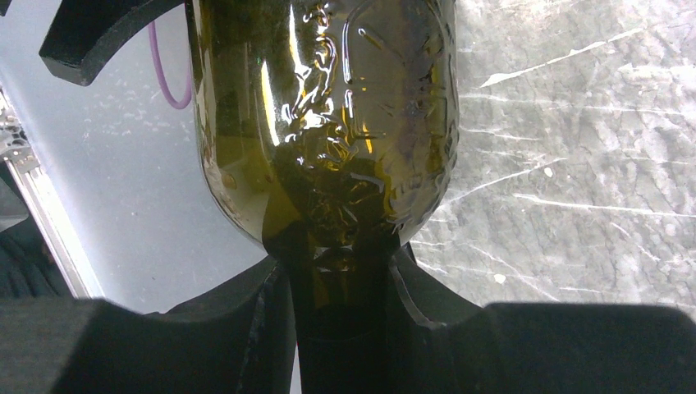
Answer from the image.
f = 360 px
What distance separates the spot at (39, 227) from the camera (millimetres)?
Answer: 561
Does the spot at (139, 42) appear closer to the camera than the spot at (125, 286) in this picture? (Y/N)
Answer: Y
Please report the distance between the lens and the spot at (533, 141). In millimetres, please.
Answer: 291
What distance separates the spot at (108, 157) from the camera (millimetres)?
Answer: 470
